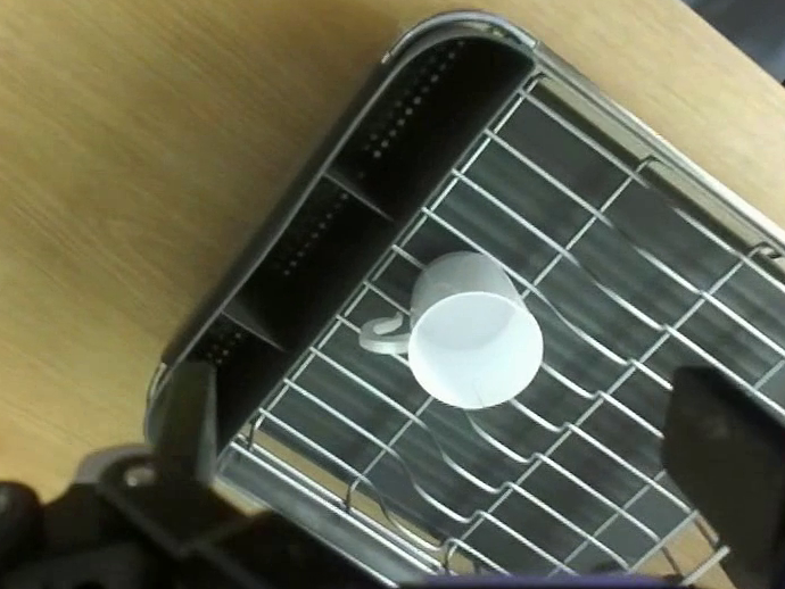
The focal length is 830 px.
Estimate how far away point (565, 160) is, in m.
0.520
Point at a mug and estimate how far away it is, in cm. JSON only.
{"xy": [476, 347], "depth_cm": 47.9}
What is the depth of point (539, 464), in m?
0.608
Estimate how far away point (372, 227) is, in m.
0.471
